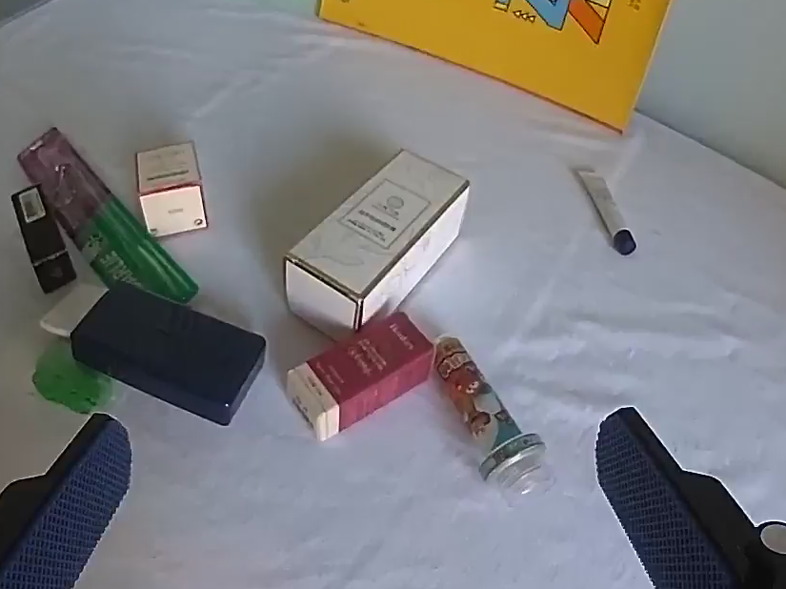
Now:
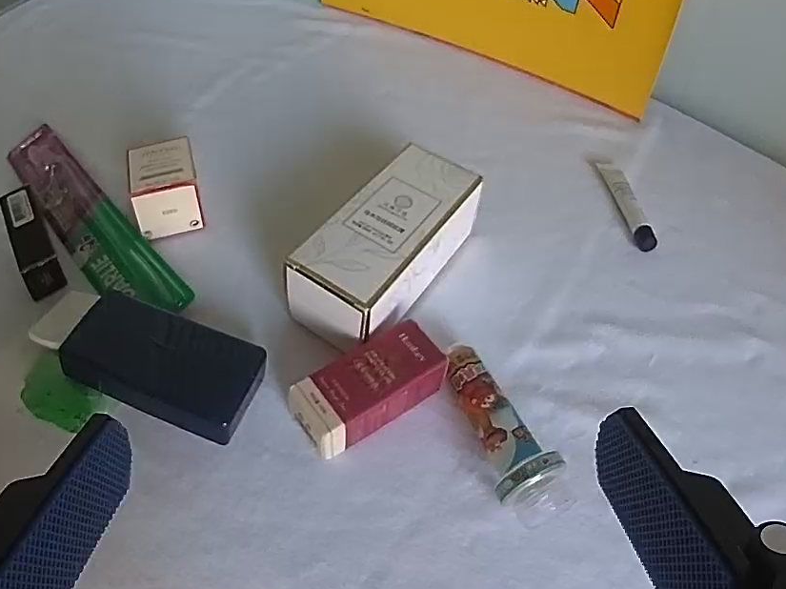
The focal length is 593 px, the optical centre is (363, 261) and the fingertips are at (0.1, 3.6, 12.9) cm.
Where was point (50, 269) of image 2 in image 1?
[61, 263]
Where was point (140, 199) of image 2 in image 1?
[147, 198]
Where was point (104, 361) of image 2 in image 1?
[114, 345]
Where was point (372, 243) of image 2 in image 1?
[366, 239]
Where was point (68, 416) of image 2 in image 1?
[78, 399]
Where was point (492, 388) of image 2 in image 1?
[476, 375]
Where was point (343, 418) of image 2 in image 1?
[337, 401]
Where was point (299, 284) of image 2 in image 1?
[297, 277]
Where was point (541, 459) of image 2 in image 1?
[521, 440]
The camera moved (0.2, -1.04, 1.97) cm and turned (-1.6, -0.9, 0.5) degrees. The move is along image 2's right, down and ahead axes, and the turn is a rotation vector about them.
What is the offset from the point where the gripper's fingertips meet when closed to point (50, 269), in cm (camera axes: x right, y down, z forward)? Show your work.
Same point in image 1: (61, 263)
Lens distortion: large, but it mostly cancels out here
Without the rotation = (61, 263) rotated by (1.6, 0.9, -0.5) degrees = (73, 249)
Parallax in x = 73 - 50 = 23 px
Pixels from centre = 73 - 363 = -290 px
Depth = (focal length * move right - pixels from centre * move ahead) / parallax = (593 * 0.2 - (-290) * 1.97) / 23 = (118.6 - (-571.3)) / 23 = 689.9 / 23 = 30.0 cm
Right of the camera: about -17.6 cm
Down from the camera: about 0.4 cm
Offset = (right, down, depth) - fingertips = (-17.6, 0.4, 30.0) - (0.1, 3.6, 12.9) = (-17.7, -3.2, 17.1) cm
Between the fingers? no
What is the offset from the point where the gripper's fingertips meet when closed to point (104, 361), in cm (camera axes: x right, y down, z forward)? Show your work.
Same point in image 1: (114, 345)
Lens distortion: large, but it mostly cancels out here
Without the rotation = (114, 345) rotated by (1.6, 0.9, -0.5) degrees = (126, 330)
Parallax in y = 330 - 361 = -31 px
Pixels from centre = 330 - 261 = 69 px
Depth = (focal length * move down - pixels from centre * move ahead) / parallax = (593 * (-1.04) - 69 * 1.97) / (-31) = (-616.72 - 135.93) / (-31) = -752.65 / (-31) = 24.3 cm
Right of the camera: about -11.5 cm
Down from the camera: about 4.5 cm
Offset = (right, down, depth) - fingertips = (-11.5, 4.5, 24.3) - (0.1, 3.6, 12.9) = (-11.6, 0.9, 11.4) cm
Between the fingers? no
